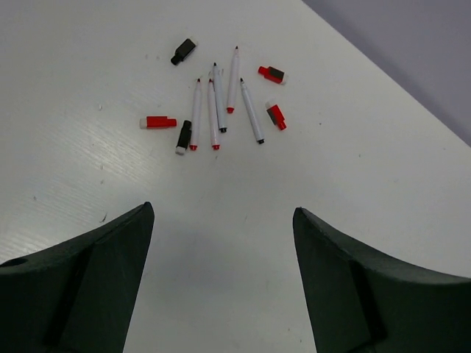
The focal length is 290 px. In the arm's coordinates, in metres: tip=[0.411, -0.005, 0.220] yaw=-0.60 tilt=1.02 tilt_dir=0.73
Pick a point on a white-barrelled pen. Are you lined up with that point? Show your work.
White-barrelled pen: pixel (246, 93)
Where the gripper would land if it went straight down: (166, 207)
Error right in the picture ≈ 0.095 m
Error up in the picture ≈ 0.148 m
Picture right, in the arm's axes = (cos(yaw), sin(yaw)) = (cos(-0.60), sin(-0.60)) = (0.825, -0.565)
Picture up, in the arm's axes = (-sin(yaw), cos(yaw)) = (0.565, 0.825)
Move = error right × picture right + error up × picture up = 0.095 × (0.825, -0.565) + 0.148 × (0.565, 0.825) = (0.162, 0.068) m
Target = tip + move = (0.411, -0.005) + (0.162, 0.068) = (0.573, 0.063) m
Length of the move = √(0.162² + 0.068²) = 0.176 m
Lined up (within 0.02 m)? 0.176 ≥ 0.02, so no
